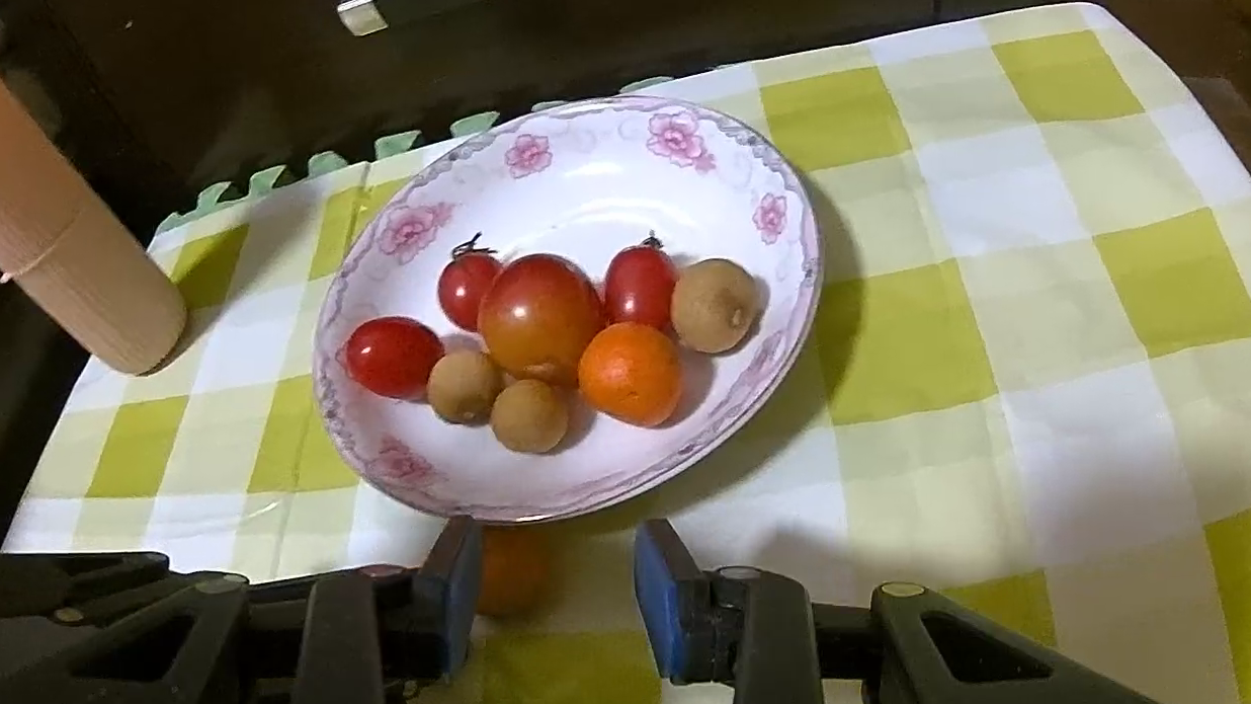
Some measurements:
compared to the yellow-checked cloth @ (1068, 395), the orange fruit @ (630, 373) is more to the left in this shot.
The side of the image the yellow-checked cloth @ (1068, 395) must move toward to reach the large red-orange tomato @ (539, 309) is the left.
